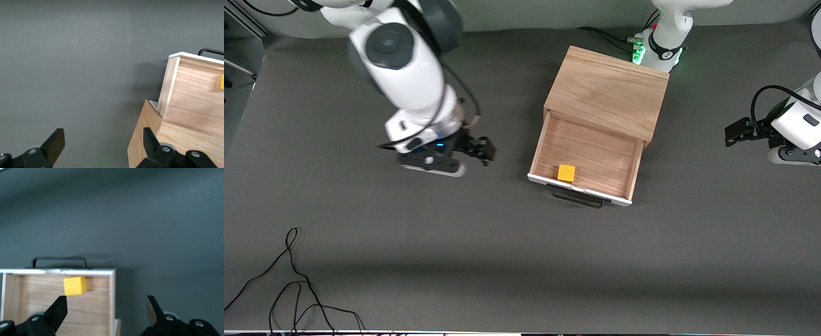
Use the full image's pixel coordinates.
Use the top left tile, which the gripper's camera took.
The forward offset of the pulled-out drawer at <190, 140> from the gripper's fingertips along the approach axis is 200 millimetres.
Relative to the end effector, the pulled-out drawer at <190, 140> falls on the right.
